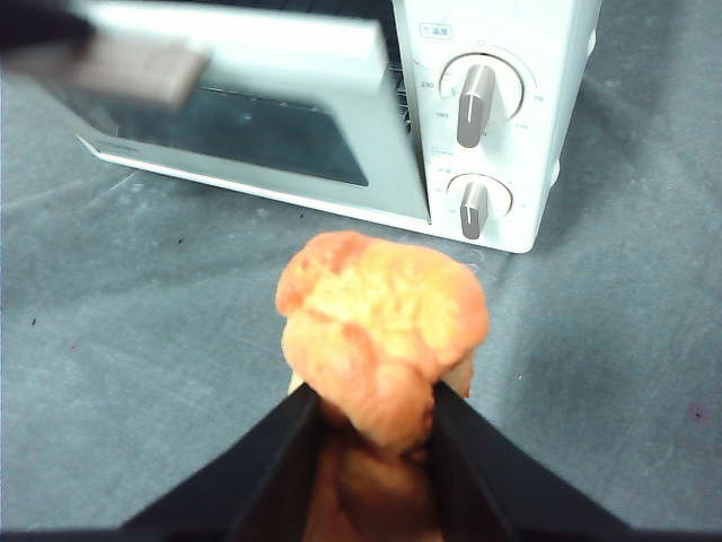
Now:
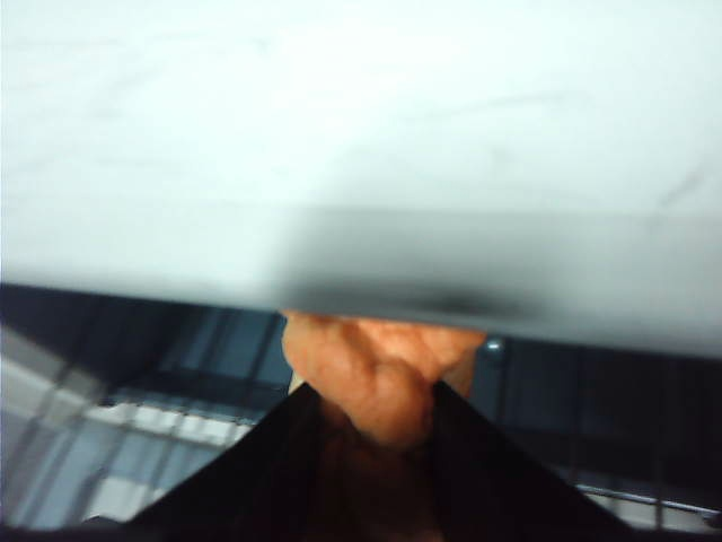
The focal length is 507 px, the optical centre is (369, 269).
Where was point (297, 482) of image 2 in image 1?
on the gripper
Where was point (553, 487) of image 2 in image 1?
on the gripper
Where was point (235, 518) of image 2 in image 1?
on the gripper
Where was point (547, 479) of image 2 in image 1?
on the gripper
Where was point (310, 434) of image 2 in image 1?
on the gripper
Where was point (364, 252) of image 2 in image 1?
out of view
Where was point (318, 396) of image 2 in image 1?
on the gripper
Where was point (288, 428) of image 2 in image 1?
on the gripper
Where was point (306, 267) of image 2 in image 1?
out of view
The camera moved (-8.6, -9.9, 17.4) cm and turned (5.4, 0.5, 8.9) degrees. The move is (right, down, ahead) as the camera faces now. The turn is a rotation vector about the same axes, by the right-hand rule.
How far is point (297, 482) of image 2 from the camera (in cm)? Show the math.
Same point in image 1: it moves with the camera, so can't triangulate
Depth by eye ≈ 9.5 cm
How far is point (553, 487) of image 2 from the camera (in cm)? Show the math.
Same point in image 1: it moves with the camera, so can't triangulate
Depth by eye ≈ 7.5 cm
